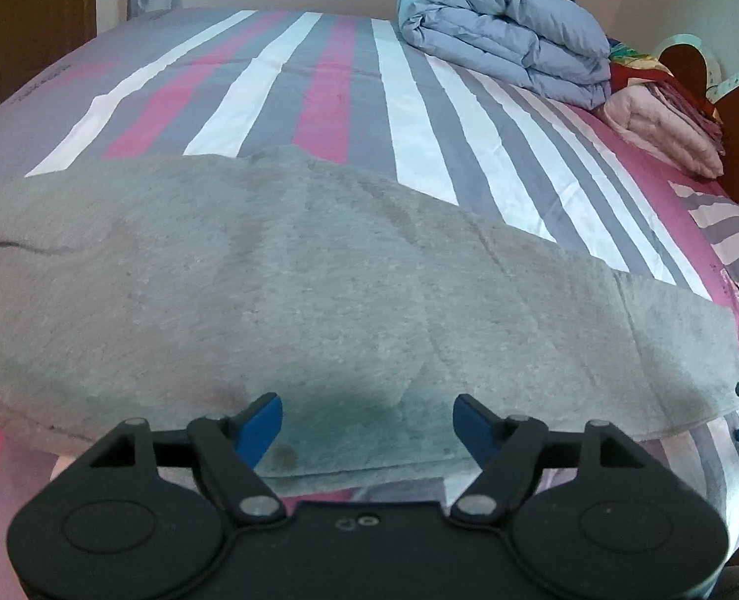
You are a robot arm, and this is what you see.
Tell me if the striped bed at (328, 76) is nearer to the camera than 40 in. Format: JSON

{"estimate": true}

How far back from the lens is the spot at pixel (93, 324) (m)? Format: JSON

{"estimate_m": 0.164}

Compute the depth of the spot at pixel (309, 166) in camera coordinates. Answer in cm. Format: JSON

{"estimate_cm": 27.5}

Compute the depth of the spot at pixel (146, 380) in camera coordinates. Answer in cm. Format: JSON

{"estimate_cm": 15.7}

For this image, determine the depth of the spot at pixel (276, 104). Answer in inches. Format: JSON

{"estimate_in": 14.6}

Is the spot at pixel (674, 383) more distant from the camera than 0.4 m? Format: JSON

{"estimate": false}

